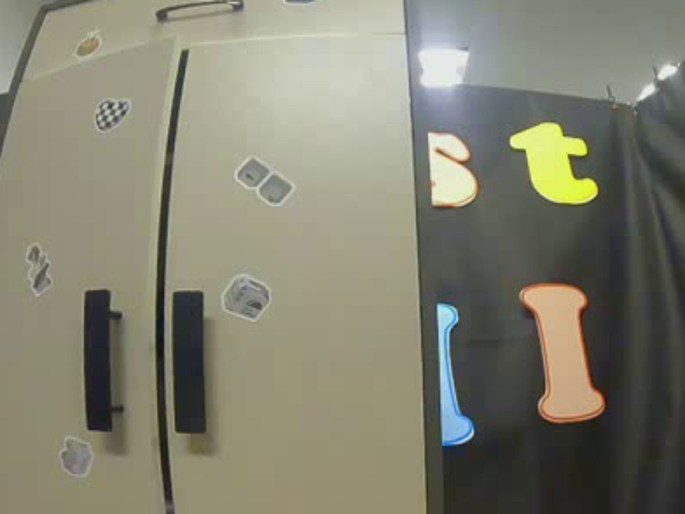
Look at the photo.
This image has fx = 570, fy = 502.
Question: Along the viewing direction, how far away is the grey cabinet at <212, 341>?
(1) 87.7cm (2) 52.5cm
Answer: 2

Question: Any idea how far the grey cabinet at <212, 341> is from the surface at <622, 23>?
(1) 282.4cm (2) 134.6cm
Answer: 1

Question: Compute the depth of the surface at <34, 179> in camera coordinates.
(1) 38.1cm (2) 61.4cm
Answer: 2

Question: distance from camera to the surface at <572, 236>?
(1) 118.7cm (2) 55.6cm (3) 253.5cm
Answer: 1

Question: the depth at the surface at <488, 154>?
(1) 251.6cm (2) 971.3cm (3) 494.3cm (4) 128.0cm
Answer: 4

